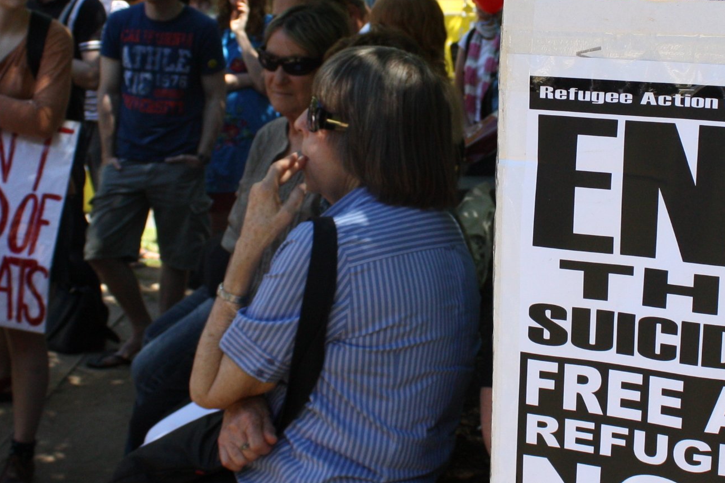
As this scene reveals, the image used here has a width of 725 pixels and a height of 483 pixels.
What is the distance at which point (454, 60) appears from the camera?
8.66 m

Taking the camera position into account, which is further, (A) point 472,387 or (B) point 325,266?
(A) point 472,387

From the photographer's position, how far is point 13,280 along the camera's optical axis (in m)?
4.97

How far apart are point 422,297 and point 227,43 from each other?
5.27 metres

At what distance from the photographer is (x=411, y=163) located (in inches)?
122

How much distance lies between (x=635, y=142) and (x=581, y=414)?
0.34 metres

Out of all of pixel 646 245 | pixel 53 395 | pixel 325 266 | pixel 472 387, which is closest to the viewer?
pixel 646 245

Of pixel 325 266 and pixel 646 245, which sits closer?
pixel 646 245

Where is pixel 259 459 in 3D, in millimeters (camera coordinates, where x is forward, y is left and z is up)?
(3066, 237, -506)

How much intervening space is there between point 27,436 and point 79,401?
3.42 feet

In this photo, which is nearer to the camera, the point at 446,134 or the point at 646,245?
the point at 646,245

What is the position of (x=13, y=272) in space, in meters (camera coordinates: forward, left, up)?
(4.98, 1.32, -0.11)

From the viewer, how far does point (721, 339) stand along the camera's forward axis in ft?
4.78

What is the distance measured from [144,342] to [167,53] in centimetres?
213

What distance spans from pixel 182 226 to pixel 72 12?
1919mm

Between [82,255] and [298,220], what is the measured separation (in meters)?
2.41

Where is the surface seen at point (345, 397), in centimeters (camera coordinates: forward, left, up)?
(303, 4, -36)

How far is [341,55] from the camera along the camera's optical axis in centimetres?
322

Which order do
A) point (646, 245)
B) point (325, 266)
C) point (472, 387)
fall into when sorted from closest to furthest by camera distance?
point (646, 245) < point (325, 266) < point (472, 387)

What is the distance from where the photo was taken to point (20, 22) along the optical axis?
5406mm

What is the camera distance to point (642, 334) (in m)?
1.50

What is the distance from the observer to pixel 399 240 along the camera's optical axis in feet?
9.96

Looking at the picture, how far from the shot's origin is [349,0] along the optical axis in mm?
6922
